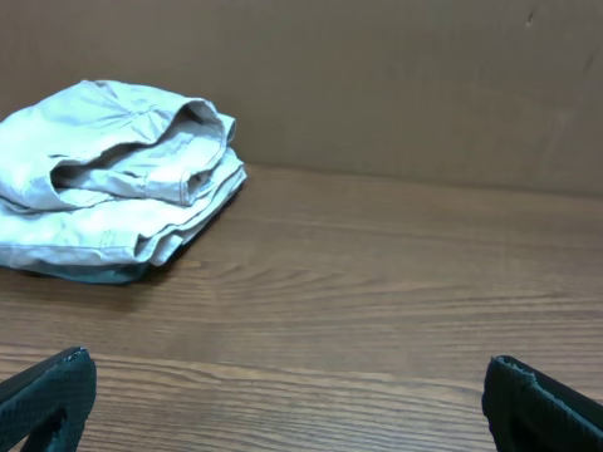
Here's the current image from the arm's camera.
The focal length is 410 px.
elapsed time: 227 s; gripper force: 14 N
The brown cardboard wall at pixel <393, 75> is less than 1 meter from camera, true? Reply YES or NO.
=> YES.
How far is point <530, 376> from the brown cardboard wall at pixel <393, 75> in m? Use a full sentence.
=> The 3D distance between point <530, 376> and the brown cardboard wall at pixel <393, 75> comes to 0.52 meters.
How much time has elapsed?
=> The elapsed time is 227 s.
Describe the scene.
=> A pale blue, loosely folded piece of fabric sits at the left on a brown wood-grain surface. A plain brown panel stands behind it, and two dark gripper fingers show at the bottom corners. The rest of the surface is empty.
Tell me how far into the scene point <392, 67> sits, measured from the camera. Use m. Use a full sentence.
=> As far as I can tell, point <392, 67> is 0.54 meters from the camera.
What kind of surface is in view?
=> It is a brown surface with a wood-grain pattern.
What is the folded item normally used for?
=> Most likely wearing, as clothing
